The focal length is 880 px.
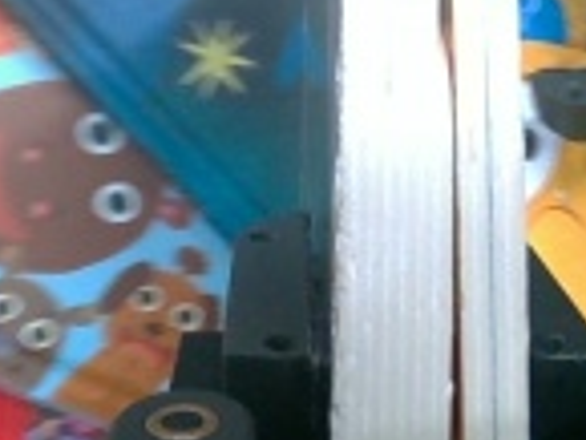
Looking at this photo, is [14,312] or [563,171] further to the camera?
[563,171]

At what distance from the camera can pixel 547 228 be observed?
8.90 inches

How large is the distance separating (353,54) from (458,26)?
0.033 ft

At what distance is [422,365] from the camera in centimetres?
7.3

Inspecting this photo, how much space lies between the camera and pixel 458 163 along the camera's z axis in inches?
3.06

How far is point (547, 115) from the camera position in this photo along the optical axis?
0.692 ft

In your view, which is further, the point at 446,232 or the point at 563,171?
the point at 563,171

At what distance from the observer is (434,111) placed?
0.258 feet

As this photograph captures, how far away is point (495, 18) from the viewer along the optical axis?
0.265ft

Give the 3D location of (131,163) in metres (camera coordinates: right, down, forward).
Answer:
(-0.036, -0.013, 0.199)

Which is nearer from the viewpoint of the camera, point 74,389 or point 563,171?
point 74,389

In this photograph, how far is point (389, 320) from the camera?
74 mm

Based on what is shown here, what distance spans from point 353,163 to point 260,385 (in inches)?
0.87

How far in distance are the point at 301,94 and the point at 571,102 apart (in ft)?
0.20

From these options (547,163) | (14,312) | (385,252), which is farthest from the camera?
(547,163)

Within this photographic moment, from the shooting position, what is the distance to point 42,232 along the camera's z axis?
0.625ft

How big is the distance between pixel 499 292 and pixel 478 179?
10 mm

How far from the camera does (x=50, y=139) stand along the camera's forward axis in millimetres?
194

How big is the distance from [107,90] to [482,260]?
13.2 centimetres

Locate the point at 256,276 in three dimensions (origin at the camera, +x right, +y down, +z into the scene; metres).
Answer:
(-0.004, 0.006, 0.099)

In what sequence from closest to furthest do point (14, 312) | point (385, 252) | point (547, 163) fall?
point (385, 252), point (14, 312), point (547, 163)

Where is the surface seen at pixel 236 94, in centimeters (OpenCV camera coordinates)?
(-1.3, -2.8, 20.1)
